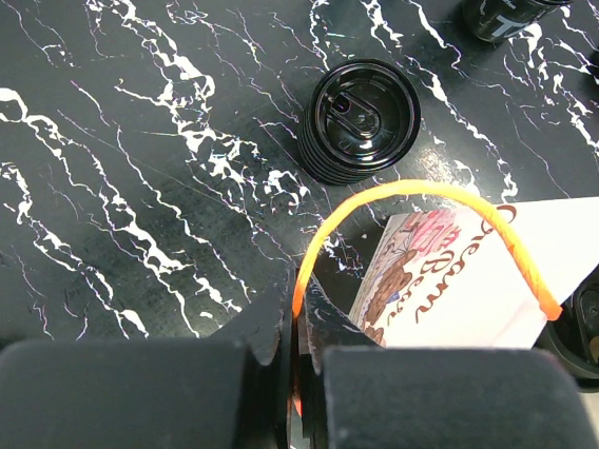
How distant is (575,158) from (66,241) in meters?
0.515

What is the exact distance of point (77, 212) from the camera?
1.222ft

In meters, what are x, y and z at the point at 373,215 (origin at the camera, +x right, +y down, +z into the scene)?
(0.073, -0.009, 0.403)

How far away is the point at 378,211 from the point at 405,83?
0.127 m

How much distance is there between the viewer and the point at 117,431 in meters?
0.030

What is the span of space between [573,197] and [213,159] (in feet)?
1.230

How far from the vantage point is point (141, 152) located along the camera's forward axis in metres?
0.382

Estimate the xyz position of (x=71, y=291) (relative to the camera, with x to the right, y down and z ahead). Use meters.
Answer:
(-0.204, 0.060, 0.368)

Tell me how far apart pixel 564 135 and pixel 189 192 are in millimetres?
394

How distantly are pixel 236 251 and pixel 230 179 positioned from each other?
0.223 ft

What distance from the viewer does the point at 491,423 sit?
3.0 cm

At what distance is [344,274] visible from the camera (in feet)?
1.296

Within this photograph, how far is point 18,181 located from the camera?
36.8cm

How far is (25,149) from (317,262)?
0.939 feet

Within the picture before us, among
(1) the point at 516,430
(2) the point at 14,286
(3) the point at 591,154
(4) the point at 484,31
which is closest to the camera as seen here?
(1) the point at 516,430

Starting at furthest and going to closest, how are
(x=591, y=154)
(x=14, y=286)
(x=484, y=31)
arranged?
(x=591, y=154) > (x=484, y=31) > (x=14, y=286)

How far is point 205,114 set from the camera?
0.390 metres

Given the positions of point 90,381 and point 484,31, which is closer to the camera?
point 90,381

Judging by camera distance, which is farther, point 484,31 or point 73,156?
point 484,31

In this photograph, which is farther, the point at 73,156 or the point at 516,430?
the point at 73,156

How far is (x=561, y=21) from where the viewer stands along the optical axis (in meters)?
0.439

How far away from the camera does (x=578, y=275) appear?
14.8 centimetres

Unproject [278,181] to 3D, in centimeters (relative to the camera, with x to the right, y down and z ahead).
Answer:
(-2.0, -4.1, 39.5)
